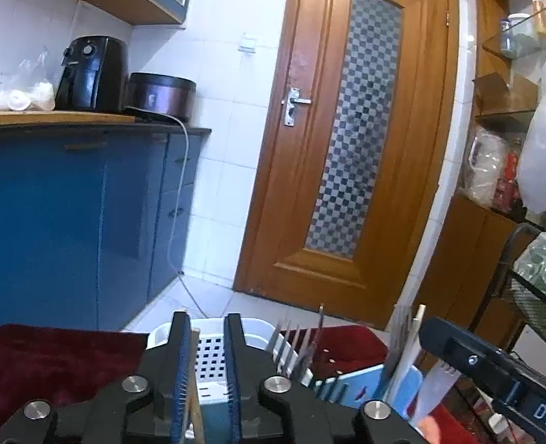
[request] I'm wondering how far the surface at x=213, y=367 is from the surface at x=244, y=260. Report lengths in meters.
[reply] 1.30 m
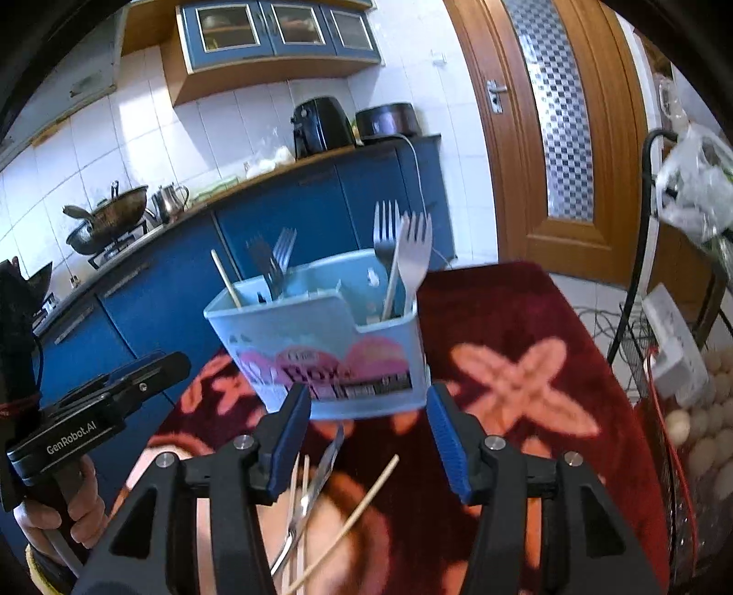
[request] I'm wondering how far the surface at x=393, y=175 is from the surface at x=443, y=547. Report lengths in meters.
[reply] 1.25 m
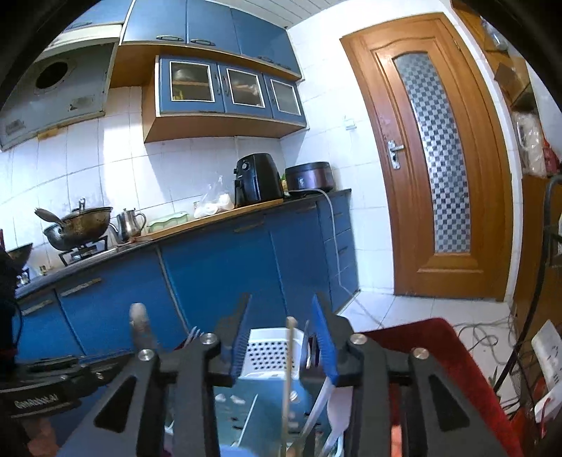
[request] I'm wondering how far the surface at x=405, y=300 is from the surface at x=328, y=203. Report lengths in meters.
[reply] 0.86 m
